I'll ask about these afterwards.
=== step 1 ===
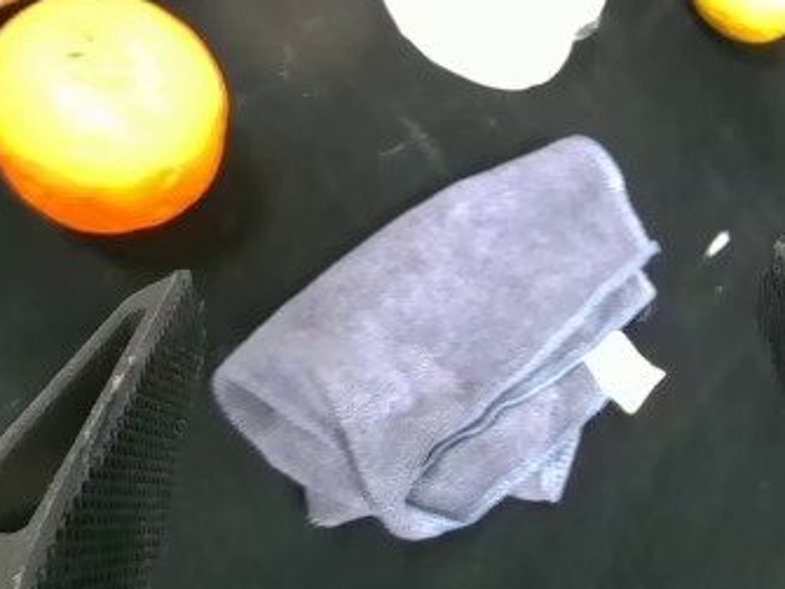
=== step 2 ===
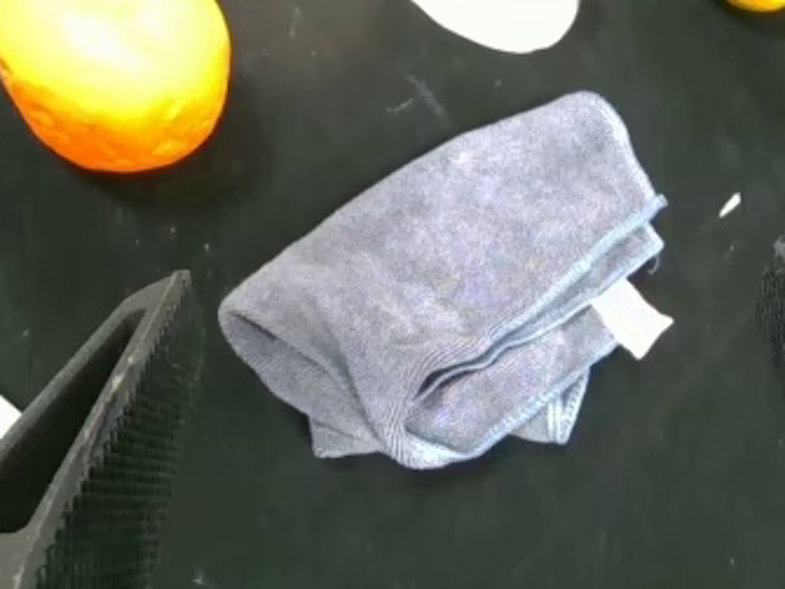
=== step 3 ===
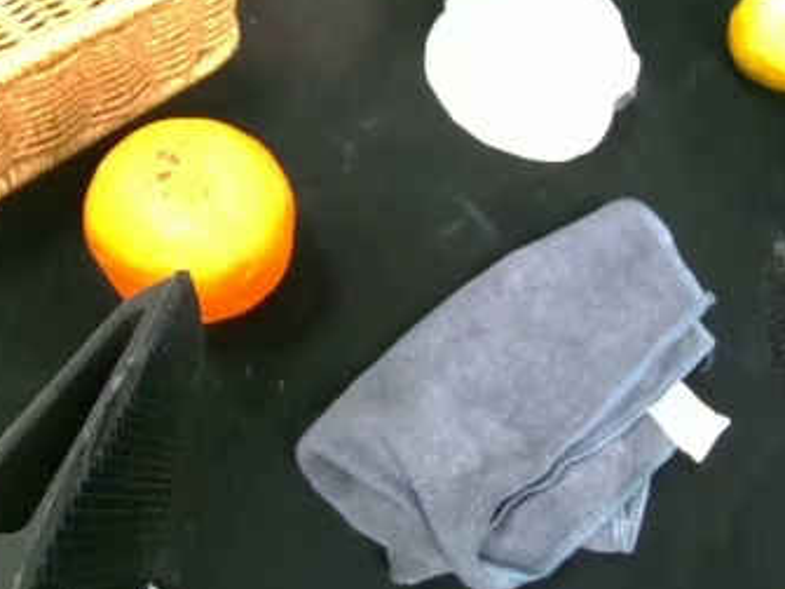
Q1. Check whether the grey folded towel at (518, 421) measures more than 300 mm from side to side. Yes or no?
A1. no

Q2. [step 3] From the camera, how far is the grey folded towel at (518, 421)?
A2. 295 mm

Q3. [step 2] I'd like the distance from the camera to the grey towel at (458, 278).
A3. 283 mm

